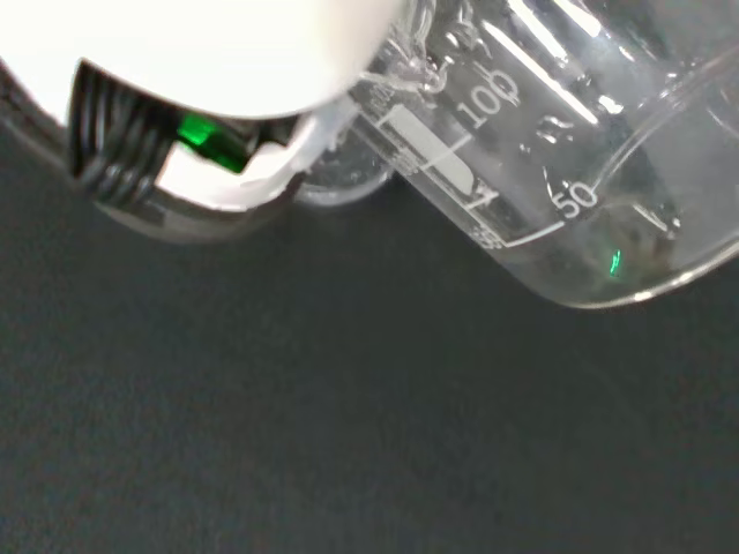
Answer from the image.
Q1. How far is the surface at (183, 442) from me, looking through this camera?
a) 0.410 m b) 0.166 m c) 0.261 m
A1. c

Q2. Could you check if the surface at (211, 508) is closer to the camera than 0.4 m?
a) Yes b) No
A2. a

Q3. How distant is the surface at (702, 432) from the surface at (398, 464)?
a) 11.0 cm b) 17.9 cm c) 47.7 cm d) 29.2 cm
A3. a

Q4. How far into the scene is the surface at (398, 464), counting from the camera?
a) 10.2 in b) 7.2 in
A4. a

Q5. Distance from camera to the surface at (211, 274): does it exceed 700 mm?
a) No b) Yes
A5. a

